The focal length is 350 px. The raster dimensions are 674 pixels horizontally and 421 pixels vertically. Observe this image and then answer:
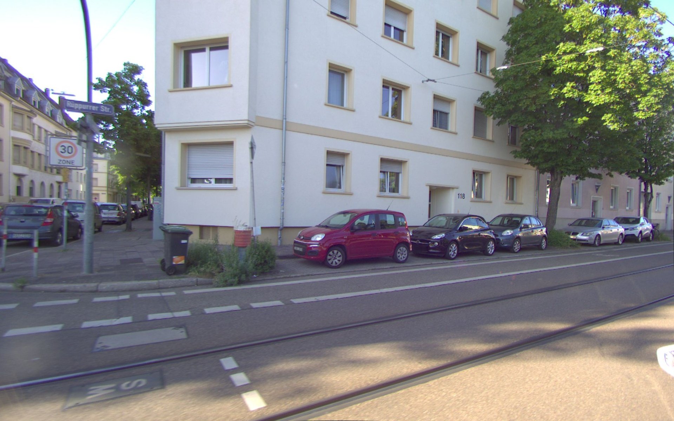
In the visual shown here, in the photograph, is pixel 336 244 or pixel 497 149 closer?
pixel 336 244

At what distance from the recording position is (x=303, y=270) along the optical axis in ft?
27.5

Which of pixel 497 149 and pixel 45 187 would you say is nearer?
pixel 497 149

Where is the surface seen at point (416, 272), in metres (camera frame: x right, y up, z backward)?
(1.88, -1.39, -8.41)

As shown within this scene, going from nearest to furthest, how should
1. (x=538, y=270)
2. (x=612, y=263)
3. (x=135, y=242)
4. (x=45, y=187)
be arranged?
(x=538, y=270) < (x=612, y=263) < (x=135, y=242) < (x=45, y=187)

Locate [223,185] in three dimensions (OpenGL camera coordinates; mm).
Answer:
(-3844, 874, -11478)

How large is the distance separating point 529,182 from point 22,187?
1922 inches

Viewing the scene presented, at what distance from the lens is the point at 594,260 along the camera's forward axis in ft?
36.4

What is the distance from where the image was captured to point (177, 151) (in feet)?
39.5

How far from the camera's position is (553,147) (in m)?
15.1

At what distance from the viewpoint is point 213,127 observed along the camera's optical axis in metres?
11.6

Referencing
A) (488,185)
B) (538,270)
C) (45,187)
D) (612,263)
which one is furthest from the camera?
(45,187)

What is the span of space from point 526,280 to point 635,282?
96.2 inches

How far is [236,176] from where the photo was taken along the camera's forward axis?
449 inches

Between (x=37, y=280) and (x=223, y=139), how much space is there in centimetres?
686

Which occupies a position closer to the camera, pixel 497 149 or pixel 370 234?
pixel 370 234

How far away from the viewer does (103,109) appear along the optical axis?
6876 mm

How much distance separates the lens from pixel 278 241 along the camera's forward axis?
1202 centimetres

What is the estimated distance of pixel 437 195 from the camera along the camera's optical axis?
17528 mm

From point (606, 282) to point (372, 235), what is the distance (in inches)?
212

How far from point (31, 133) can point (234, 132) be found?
4321cm

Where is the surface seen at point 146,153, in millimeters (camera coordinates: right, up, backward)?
(-17764, 5227, -31798)

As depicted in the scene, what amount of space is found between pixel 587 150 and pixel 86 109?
19.8m
